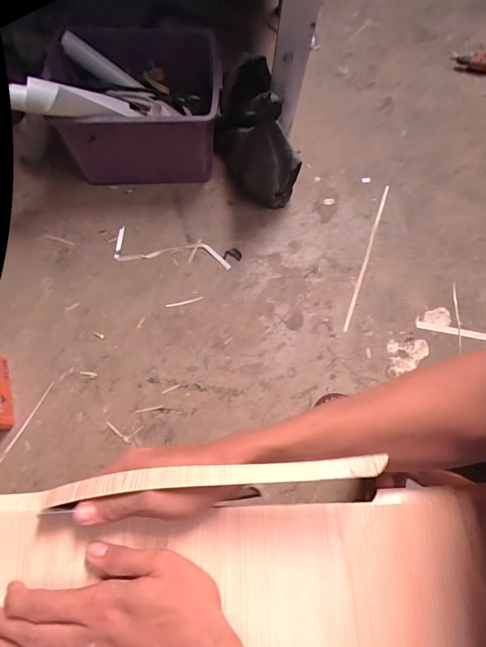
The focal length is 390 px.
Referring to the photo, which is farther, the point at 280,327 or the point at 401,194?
the point at 401,194

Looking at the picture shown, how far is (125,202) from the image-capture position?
136.1 centimetres

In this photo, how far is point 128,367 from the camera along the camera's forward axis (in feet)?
3.99

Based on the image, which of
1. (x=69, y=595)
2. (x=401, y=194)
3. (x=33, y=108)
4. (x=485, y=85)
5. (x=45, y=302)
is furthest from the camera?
(x=485, y=85)

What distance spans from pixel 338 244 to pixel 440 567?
118.8 cm

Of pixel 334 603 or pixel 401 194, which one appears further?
pixel 401 194

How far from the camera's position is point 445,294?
1.32 metres

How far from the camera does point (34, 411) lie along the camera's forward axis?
1.17 meters

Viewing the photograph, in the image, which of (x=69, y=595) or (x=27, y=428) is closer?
(x=69, y=595)

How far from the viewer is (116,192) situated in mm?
1365

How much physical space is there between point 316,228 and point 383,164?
37.8 centimetres

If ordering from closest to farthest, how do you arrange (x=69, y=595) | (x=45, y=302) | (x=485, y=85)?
(x=69, y=595) → (x=45, y=302) → (x=485, y=85)

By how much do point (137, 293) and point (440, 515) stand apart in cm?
112.5

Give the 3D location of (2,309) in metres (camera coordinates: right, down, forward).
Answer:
(-0.773, -0.044, 1.252)

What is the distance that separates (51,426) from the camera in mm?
1162

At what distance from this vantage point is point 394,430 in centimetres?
29.9

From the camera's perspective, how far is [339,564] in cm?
29.8

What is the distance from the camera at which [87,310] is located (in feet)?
4.07

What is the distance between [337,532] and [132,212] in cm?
127.8

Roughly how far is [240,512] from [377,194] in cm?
137.3

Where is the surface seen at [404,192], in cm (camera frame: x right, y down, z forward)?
(59.3, -47.9, 142.8)

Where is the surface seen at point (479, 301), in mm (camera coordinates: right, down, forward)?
(801, -75, 1322)

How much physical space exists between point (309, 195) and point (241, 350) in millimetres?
629
